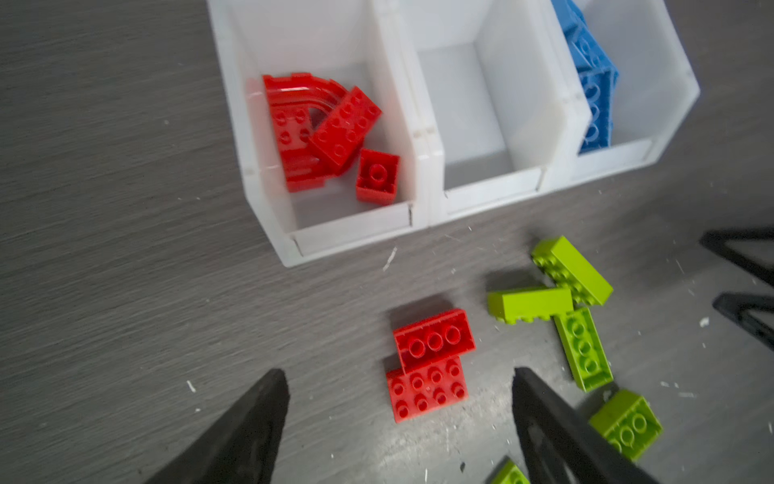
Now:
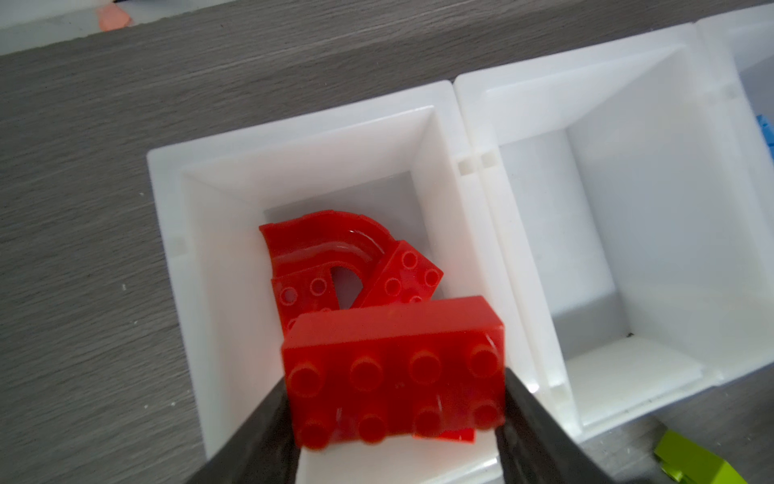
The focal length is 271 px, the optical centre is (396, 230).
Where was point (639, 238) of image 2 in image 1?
[511, 101]
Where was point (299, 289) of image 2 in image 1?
[288, 115]
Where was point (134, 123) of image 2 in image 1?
[176, 19]
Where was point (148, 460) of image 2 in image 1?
[180, 232]
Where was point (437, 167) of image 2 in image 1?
[372, 27]
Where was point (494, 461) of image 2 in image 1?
[405, 206]
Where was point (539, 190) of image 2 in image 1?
[454, 81]
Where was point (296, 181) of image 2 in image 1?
[288, 41]
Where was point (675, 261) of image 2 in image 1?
[526, 105]
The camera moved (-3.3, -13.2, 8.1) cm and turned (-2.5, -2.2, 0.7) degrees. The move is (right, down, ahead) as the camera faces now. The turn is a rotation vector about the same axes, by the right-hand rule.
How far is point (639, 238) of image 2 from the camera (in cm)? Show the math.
Same point in image 1: (511, 101)
Lens distortion: small, but non-square pixels can throw off triangulation
Depth ~ 16.7 cm
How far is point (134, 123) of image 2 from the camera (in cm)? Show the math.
Same point in image 1: (176, 19)
Lens distortion: small, but non-square pixels can throw off triangulation
Depth ~ 17.6 cm
